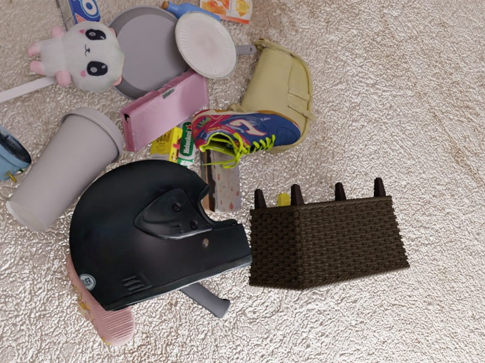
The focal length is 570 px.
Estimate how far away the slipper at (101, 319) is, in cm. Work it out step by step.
Edges: (66, 266), (135, 326)
True span across the line of sight ≈ 17.2 cm
Span in the image = √((135 − 66)² + (326 − 266)²) = 91 px
Depth = focal length × true span / span in the image = 570 × 17.2 / 91 = 107.7 cm
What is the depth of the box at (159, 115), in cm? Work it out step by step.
Edges: (123, 134), (207, 81)
True span across the line of sight ≈ 19.5 cm
Span in the image = √((207 − 123)² + (134 − 81)²) = 99 px
Depth = focal length × true span / span in the image = 570 × 19.5 / 99 = 112.3 cm
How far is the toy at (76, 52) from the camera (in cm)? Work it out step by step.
Edges: (28, 55), (124, 55)
True span across the line of sight ≈ 18.1 cm
Span in the image = 124 − 28 = 96 px
Depth = focal length × true span / span in the image = 570 × 18.1 / 96 = 107.5 cm
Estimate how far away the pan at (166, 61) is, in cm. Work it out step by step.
Edges: (119, 92), (251, 46)
True span across the line of sight ≈ 29.3 cm
Span in the image = √((251 − 119)² + (92 − 46)²) = 140 px
Depth = focal length × true span / span in the image = 570 × 29.3 / 140 = 119.3 cm
